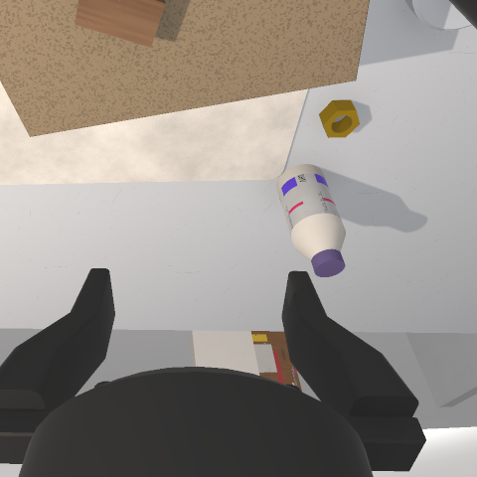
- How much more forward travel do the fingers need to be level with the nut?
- 33.7 centimetres
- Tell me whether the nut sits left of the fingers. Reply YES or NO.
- NO
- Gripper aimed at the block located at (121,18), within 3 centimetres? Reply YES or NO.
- NO
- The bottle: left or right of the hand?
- right
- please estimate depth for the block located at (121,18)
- 24.4 centimetres
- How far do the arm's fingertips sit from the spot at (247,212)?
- 42.7 centimetres
